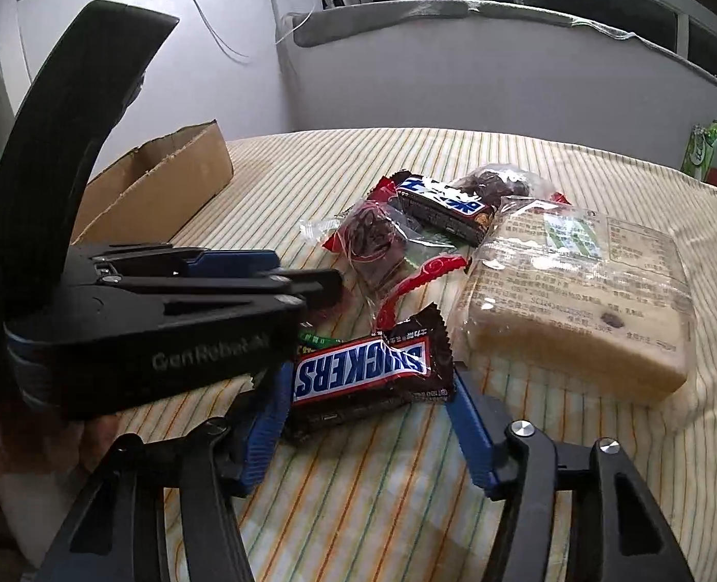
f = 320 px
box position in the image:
x=158, y=192
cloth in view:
YES
